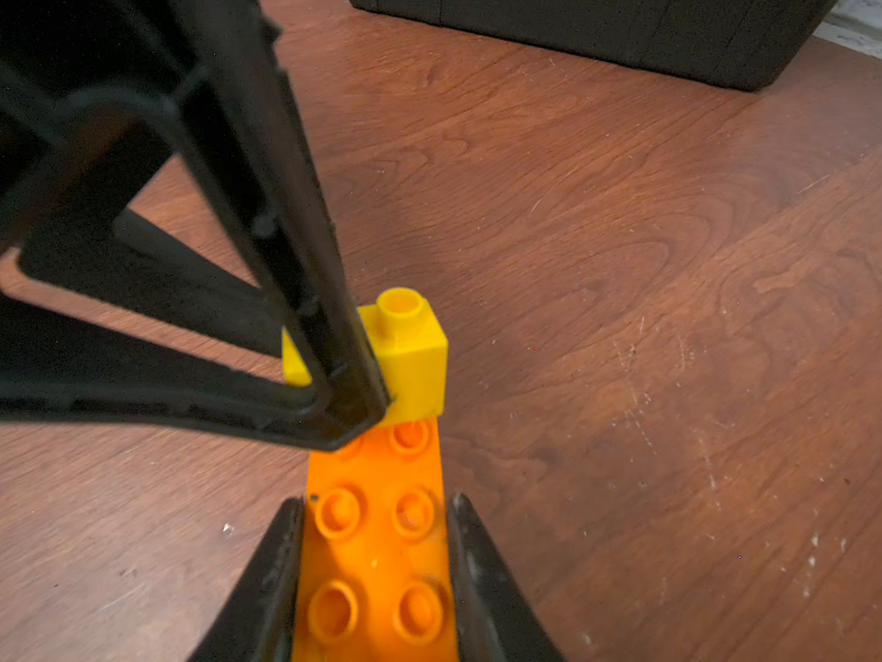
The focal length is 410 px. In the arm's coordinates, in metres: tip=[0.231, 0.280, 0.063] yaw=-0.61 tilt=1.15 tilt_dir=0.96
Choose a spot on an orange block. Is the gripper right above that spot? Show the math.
Orange block: at (373, 609)
Where the gripper would land: (382, 522)
Offset right in the image ≈ -0.001 m
Offset up in the image ≈ -0.016 m
Image right, in the arm's axes = (cos(yaw), sin(yaw)) = (cos(-0.61), sin(-0.61)) = (0.820, -0.573)
Image up, in the arm's axes = (-sin(yaw), cos(yaw)) = (0.573, 0.820)
Move = offset right * image right + offset up * image up = -0.001 * (0.820, -0.573) + (-0.016) * (0.573, 0.820) = (-0.010, -0.013) m
Goal = tip + move = (0.231, 0.280) + (-0.010, -0.013) = (0.221, 0.267) m
Distance to move = sqrt((-0.010)^2 + (-0.013)^2) = 0.016 m
Lined up (within 0.02 m)? 0.016 < 0.02, so yes
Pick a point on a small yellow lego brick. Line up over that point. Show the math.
Small yellow lego brick: at (406, 334)
Where the gripper would land: (382, 522)
Offset right in the image ≈ 0.004 m
Offset up in the image ≈ 0.027 m
Image right, in the arm's axes = (cos(yaw), sin(yaw)) = (cos(-0.61), sin(-0.61)) = (0.820, -0.573)
Image up, in the arm's axes = (-sin(yaw), cos(yaw)) = (0.573, 0.820)
Move = offset right * image right + offset up * image up = 0.004 * (0.820, -0.573) + 0.027 * (0.573, 0.820) = (0.019, 0.020) m
Goal = tip + move = (0.231, 0.280) + (0.019, 0.020) = (0.250, 0.300) m
Distance to move = sqrt(0.019^2 + 0.020^2) = 0.028 m
Already lined up (within 0.02 m)? 0.028 >= 0.02, so no
